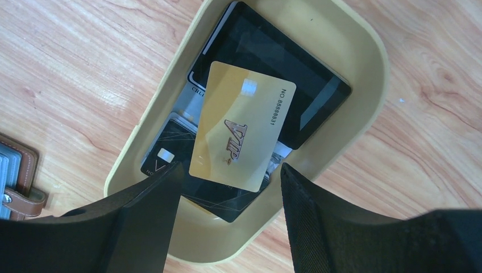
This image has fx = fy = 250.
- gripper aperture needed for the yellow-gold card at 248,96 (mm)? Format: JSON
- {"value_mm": 54}
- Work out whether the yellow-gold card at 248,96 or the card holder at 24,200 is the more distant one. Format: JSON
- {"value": "card holder"}
